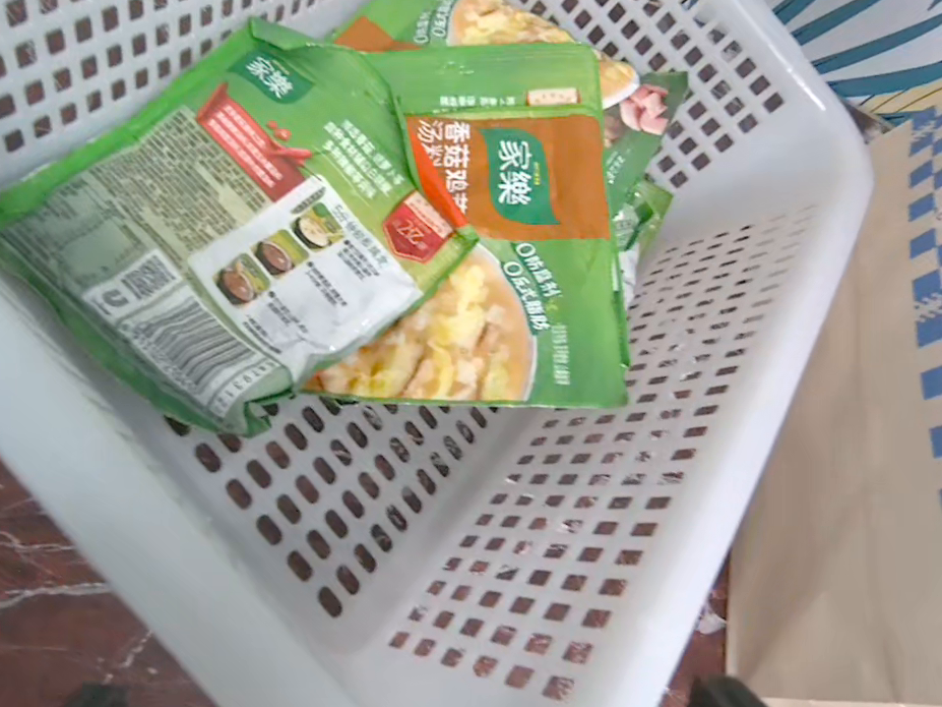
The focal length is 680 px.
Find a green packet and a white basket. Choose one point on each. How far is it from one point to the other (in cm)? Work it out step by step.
Green packet: pixel (235, 235), depth ~ 25.4 cm
White basket: pixel (424, 587), depth ~ 24.2 cm
Offset across the image ~ 13.7 cm
Depth offset = 25.4 - 24.2 = 1.2 cm
Distance = sqrt(offset across the image**2 + depth offset**2) = sqrt(13.7**2 + 1.2**2) = 13.8 cm
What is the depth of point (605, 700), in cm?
15.8
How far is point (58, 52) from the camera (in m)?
0.221
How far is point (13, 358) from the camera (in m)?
0.128
